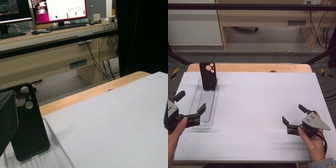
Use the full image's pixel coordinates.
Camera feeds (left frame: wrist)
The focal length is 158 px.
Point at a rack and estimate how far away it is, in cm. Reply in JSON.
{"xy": [43, 163], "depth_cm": 34.2}
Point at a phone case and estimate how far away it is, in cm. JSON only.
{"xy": [30, 123], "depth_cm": 35.5}
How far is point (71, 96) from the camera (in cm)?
63.5
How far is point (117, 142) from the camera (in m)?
0.37
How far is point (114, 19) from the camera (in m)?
1.73
